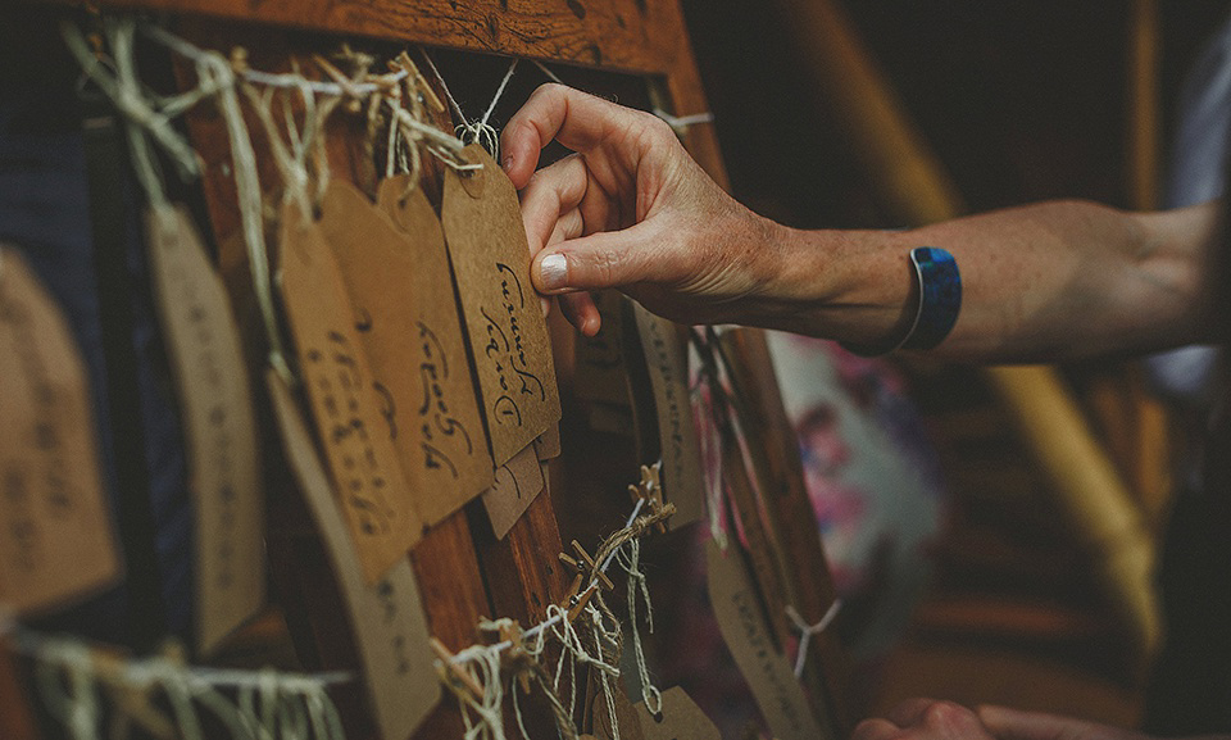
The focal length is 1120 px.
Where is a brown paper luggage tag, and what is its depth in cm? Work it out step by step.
Position in the image: (210, 425)
Edge pixels: (180, 209), (237, 625)
Size in pixels = √((237 − 180)² + (625 − 209)²) = 420 px
Actual size ≈ 12.0 cm
Distance from the camera = focal length × actual size / size in pixels = 1120 × 12.0 / 420 = 32.0 cm
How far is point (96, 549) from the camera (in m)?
0.302
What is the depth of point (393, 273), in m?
0.374
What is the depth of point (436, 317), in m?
0.396
